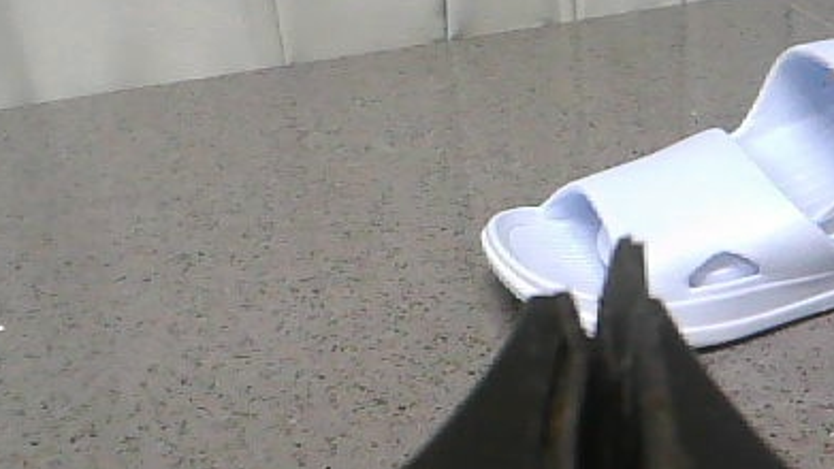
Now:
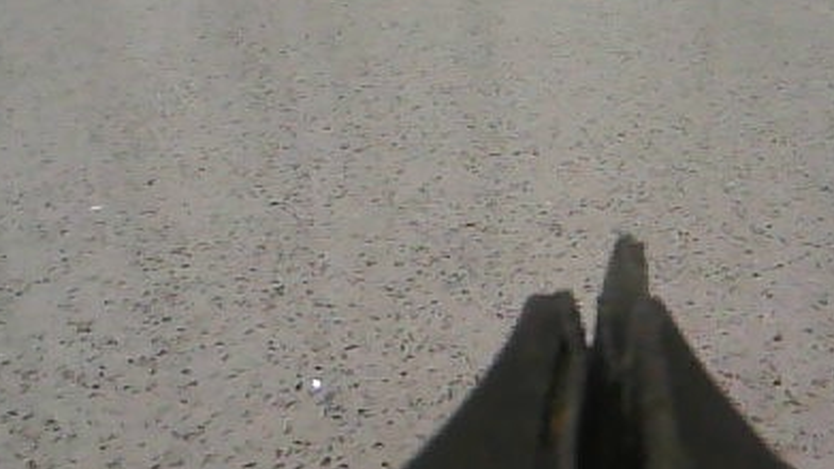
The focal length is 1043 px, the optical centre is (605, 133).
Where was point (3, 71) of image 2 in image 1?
out of view
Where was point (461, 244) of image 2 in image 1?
out of view
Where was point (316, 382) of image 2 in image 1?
out of view
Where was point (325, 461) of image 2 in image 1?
out of view
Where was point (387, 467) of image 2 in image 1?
out of view
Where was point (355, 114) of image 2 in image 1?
out of view
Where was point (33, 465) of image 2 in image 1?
out of view
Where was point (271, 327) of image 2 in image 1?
out of view
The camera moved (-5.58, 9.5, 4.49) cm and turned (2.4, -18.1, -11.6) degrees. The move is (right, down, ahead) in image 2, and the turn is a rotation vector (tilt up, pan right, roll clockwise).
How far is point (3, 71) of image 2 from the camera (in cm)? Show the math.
Same point in image 1: out of view, so can't triangulate
Depth by eye ≈ 46.6 cm
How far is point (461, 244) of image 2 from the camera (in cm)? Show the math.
Same point in image 1: out of view, so can't triangulate
Depth by eye ≈ 32.8 cm
